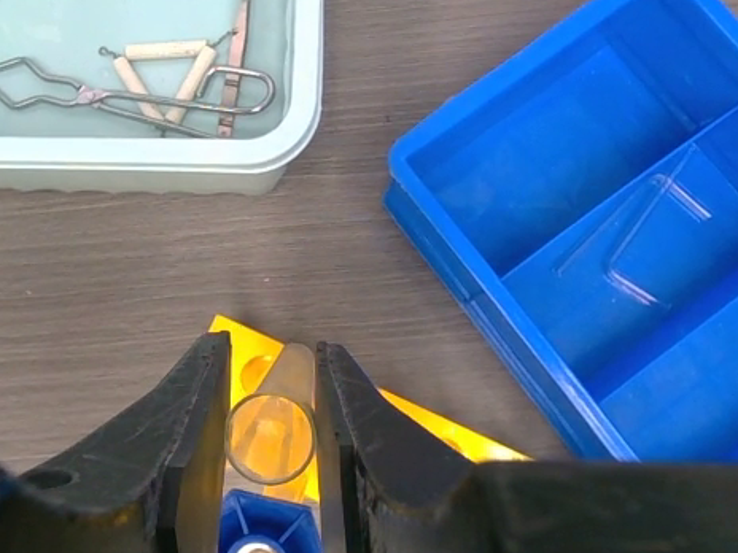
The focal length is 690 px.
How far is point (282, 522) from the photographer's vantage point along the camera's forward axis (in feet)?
0.81

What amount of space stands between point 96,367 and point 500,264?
26.5cm

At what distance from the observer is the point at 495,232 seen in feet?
1.49

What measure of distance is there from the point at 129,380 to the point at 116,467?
0.37 metres

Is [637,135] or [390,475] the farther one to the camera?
[637,135]

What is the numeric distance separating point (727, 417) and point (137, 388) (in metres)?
0.36

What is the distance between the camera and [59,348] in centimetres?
42.0

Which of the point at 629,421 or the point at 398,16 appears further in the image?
the point at 398,16

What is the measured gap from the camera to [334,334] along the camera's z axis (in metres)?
0.44

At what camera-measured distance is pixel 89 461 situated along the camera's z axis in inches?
3.06

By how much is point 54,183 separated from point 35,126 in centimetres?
6.1

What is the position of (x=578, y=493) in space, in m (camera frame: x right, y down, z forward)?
(0.010, 0.011, 0.035)

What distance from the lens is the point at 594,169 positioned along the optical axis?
46.4 centimetres

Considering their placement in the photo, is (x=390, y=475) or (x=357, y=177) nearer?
(x=390, y=475)

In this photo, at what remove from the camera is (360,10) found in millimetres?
472

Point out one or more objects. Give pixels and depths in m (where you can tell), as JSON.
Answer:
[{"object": "teal bin", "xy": [2, 156], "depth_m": 0.290}, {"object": "yellow rack", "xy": [466, 440]}, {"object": "blue tray", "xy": [719, 116], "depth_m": 0.436}, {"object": "white triangle", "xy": [166, 73], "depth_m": 0.450}, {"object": "clear glass tube", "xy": [271, 436]}]

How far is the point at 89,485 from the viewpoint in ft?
0.23

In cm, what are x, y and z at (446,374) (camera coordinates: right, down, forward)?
(4.7, 6.1, 43.9)
